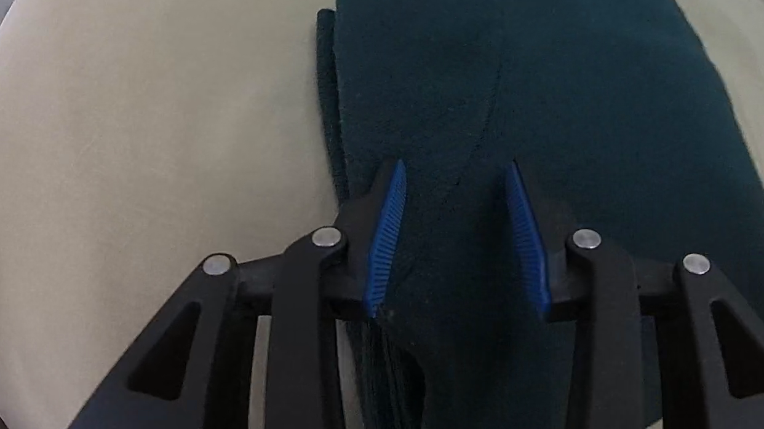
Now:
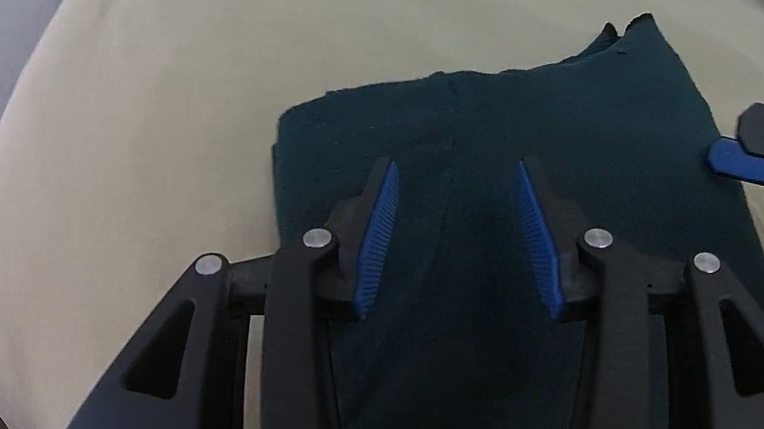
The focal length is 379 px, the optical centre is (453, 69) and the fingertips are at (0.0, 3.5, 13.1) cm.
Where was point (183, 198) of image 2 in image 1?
[219, 76]
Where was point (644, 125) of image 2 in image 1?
[652, 42]
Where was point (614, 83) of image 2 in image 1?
[625, 5]
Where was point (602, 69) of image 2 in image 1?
out of view
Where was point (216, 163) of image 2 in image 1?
[255, 41]
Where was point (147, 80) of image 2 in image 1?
out of view
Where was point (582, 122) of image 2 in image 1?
[600, 27]
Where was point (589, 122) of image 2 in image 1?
[605, 29]
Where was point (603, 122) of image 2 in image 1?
[617, 31]
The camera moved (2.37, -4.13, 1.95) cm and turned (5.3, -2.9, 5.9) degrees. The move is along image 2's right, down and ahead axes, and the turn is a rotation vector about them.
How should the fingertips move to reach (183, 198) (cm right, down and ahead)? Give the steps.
Same point in image 1: (219, 76)
Lens distortion: too large to triangulate
Estimated depth ≈ 14.2 cm
Right of the camera ≈ -13.1 cm
Down from the camera ≈ 6.3 cm
From the fingertips = (right, down, depth) − fingertips = (-13.1, 6.3, 14.2) − (0.0, 3.5, 13.1) = (-13.1, 2.8, 1.1) cm
If I closed now, would that point be between the fingertips? no
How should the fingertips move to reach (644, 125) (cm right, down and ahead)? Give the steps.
Same point in image 1: (652, 42)
Lens distortion: too large to triangulate
Estimated depth ≈ 19.0 cm
Right of the camera ≈ 10.6 cm
Down from the camera ≈ 3.1 cm
From the fingertips = (right, down, depth) − fingertips = (10.6, 3.1, 19.0) − (0.0, 3.5, 13.1) = (10.6, -0.4, 5.9) cm
If I closed now, would that point be between the fingertips? no
